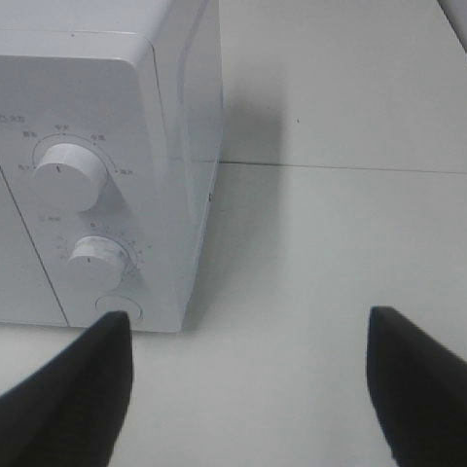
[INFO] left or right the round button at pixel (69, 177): left
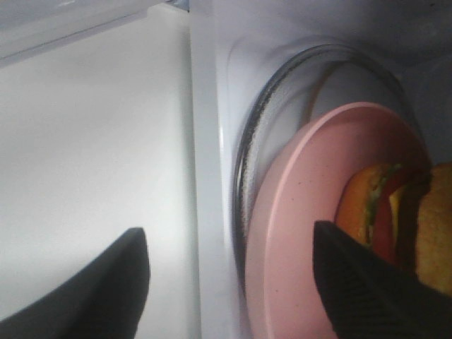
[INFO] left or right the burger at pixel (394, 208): right
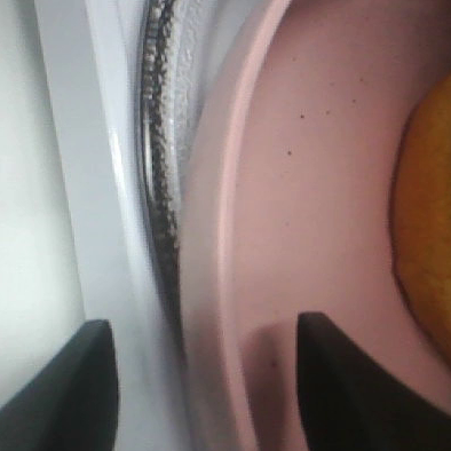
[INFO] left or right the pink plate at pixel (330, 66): right
